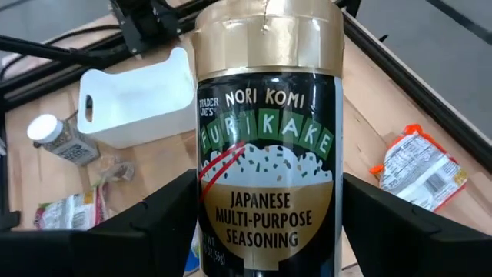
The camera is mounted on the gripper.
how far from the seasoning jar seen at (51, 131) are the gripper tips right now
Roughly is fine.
about 0.41 m
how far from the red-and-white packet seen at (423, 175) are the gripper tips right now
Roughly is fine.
about 0.34 m
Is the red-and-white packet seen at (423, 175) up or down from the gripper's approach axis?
down
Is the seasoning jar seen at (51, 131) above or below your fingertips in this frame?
above
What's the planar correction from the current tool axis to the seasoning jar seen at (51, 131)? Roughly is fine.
0.31 m to the left / 0.06 m down
